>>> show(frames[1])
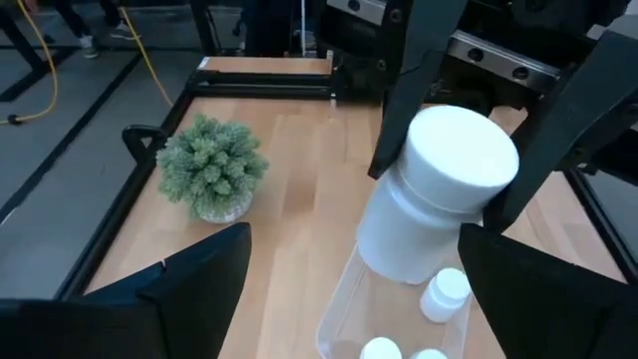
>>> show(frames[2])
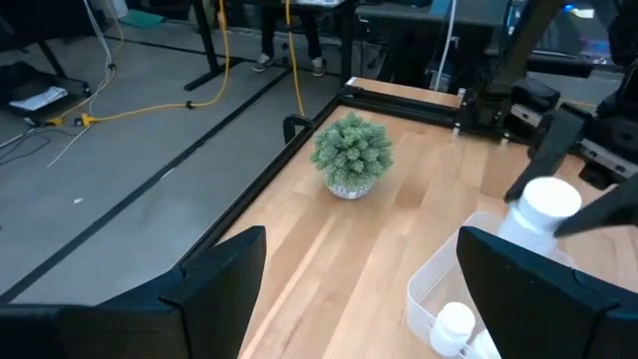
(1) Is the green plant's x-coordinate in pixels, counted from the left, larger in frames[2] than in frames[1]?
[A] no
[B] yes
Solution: [B] yes
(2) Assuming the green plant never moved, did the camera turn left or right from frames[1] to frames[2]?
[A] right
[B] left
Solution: [B] left
